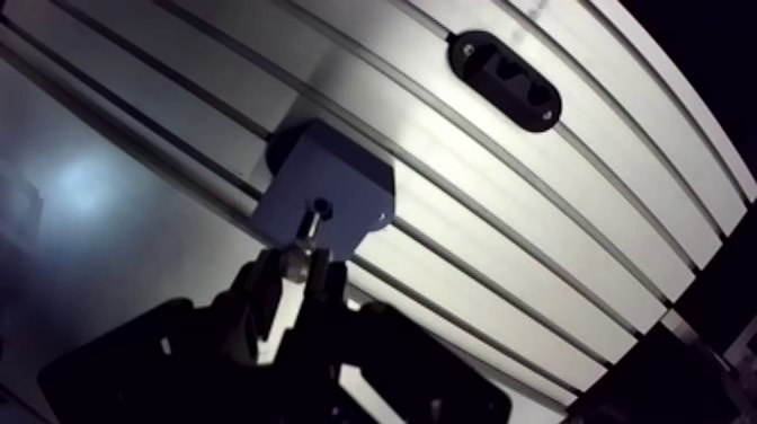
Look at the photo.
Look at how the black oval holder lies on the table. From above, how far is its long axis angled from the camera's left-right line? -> 35°.
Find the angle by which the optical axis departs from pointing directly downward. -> 21°.
